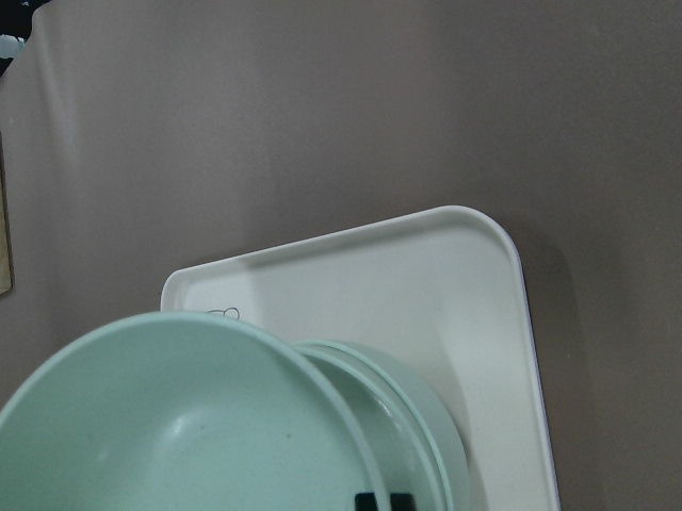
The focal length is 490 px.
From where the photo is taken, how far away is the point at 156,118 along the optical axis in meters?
0.438

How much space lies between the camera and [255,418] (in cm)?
19.4

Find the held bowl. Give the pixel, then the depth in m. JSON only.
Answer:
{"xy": [160, 425], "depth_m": 0.201}

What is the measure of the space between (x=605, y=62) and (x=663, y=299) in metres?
0.102

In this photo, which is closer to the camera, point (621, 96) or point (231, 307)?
point (621, 96)

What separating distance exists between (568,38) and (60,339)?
605mm

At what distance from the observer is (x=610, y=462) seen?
0.211 m

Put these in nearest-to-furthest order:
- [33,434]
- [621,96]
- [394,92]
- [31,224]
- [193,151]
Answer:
1. [33,434]
2. [621,96]
3. [394,92]
4. [193,151]
5. [31,224]

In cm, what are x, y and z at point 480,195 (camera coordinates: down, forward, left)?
(-2.9, 24.5, -6.9)

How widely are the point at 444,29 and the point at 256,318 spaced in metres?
0.224

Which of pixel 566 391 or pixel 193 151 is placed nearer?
pixel 566 391

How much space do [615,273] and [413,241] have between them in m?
0.099

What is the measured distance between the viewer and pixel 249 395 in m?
0.193

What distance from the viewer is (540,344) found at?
0.749ft

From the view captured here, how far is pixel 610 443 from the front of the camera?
0.691 feet

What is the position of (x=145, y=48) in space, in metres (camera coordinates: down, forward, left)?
(-0.186, 0.445, 0.178)

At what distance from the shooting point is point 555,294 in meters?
0.223

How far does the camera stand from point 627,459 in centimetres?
20.7
